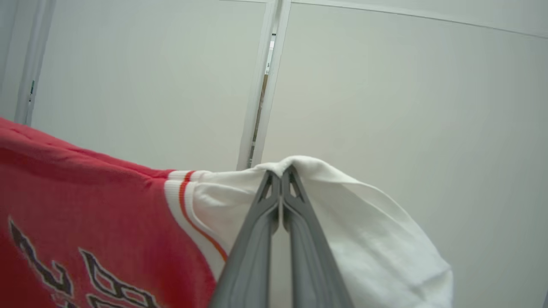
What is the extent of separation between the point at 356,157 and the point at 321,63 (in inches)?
12.85

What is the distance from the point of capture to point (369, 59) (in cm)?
66.3

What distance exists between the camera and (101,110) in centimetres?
81.3

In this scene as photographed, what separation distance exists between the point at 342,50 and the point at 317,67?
94mm

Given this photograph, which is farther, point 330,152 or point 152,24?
point 152,24

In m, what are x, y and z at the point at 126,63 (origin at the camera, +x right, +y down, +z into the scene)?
(-0.567, -0.350, 0.796)

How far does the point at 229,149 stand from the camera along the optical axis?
2.390ft

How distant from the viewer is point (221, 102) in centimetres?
73.5

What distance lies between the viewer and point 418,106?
0.64 meters

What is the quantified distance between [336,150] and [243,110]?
336mm

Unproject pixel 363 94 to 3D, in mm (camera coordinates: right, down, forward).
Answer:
(283, -187, 664)

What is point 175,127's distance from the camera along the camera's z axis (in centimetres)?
76.1

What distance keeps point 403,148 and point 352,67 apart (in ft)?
0.98

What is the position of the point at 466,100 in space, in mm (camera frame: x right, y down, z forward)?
(577, -162, 615)

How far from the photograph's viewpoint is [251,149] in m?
0.72

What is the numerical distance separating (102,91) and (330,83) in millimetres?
871

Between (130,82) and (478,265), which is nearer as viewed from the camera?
(478,265)

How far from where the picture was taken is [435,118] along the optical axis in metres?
0.63

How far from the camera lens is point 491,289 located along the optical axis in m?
0.58

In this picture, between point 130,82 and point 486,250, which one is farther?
point 130,82

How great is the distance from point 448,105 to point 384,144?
8.68 inches
